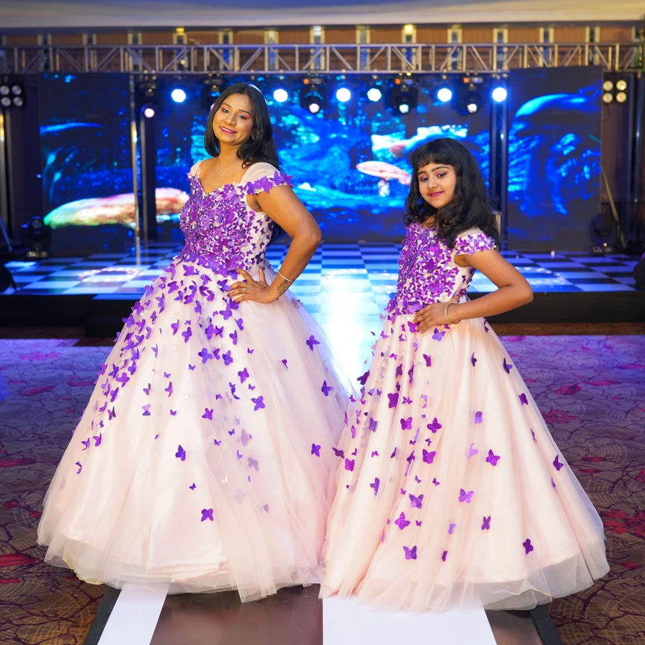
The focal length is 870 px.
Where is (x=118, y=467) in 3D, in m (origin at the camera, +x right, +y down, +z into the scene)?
(-0.56, 0.40, 2.39)

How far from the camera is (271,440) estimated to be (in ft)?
7.94

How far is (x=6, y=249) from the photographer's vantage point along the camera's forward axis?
1064cm

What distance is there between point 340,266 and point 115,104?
360 cm

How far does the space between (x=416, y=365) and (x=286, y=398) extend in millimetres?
414

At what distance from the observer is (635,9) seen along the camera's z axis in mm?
10328

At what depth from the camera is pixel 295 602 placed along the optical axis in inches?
90.0

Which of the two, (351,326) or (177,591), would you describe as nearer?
(177,591)

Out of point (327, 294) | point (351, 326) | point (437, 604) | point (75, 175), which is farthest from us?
point (75, 175)

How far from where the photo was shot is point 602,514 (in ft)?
10.2

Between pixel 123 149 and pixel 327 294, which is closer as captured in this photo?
pixel 327 294

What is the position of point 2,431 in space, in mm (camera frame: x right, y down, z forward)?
(-1539, 523, 4168)

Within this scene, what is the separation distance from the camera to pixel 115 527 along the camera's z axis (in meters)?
2.32

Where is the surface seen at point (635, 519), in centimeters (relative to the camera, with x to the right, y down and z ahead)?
(110, 69, 305)

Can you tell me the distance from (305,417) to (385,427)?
316 mm

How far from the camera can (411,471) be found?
228 centimetres

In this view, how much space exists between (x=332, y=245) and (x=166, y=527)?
10.2 metres

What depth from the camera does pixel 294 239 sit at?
253cm

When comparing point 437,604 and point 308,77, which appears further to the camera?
point 308,77

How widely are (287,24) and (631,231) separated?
5.02 metres

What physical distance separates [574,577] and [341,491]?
25.2 inches

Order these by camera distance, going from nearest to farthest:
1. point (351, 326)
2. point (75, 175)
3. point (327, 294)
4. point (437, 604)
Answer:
point (437, 604) < point (351, 326) < point (327, 294) < point (75, 175)

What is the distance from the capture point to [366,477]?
229cm
